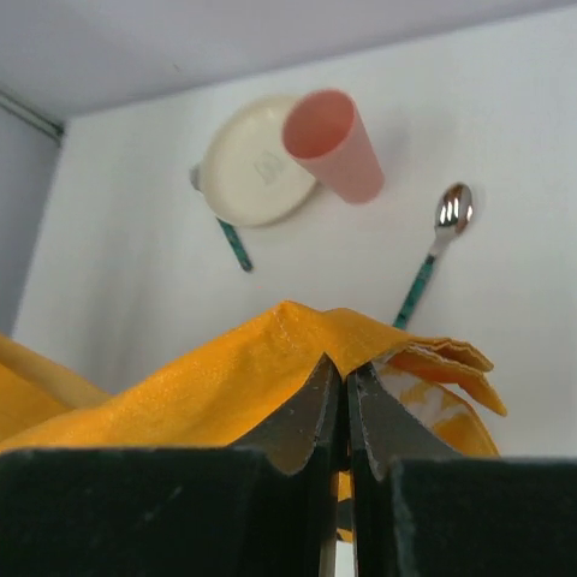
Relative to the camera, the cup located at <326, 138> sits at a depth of 53.4 cm.
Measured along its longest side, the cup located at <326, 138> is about 13.2 cm.
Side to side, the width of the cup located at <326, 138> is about 7.6 cm.
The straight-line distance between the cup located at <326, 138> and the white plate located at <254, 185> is 16.4 cm.
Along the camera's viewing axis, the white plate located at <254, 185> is 65.4 cm out.
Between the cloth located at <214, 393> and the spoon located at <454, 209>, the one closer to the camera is the cloth.
